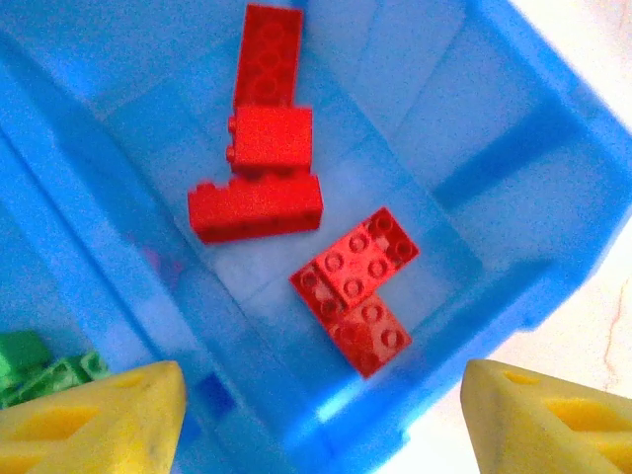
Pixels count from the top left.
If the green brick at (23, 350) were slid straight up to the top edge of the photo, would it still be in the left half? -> Yes.
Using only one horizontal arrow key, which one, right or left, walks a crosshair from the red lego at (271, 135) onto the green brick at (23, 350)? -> Left.
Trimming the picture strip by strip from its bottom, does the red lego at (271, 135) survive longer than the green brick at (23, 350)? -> Yes.
